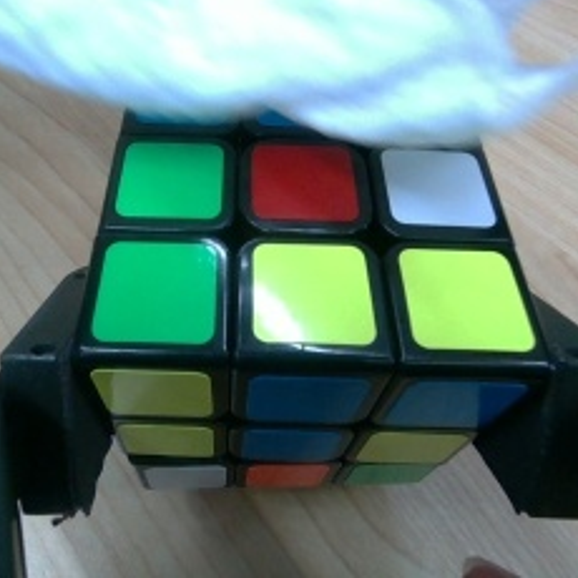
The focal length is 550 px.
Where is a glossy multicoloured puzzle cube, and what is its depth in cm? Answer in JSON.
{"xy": [312, 338], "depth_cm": 5.9}
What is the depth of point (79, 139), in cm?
18.6
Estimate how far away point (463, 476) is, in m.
0.125
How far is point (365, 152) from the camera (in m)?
0.075
